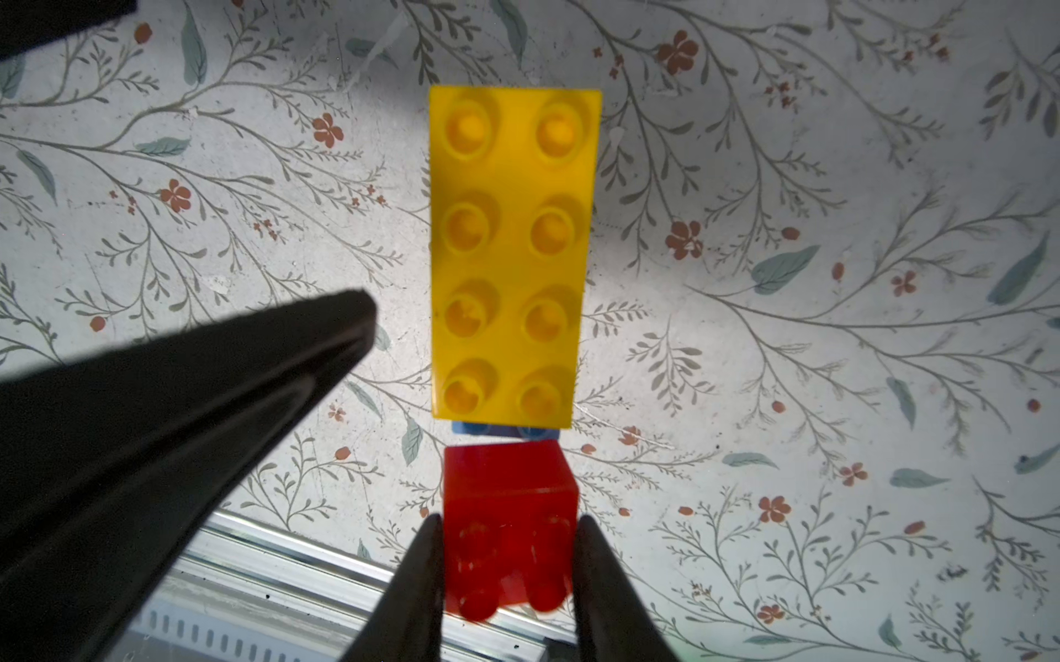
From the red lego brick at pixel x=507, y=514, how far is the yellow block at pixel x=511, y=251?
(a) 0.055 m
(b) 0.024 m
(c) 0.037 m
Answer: a
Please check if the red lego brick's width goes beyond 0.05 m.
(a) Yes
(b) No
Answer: b
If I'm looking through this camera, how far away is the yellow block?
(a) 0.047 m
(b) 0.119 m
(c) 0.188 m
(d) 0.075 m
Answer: d
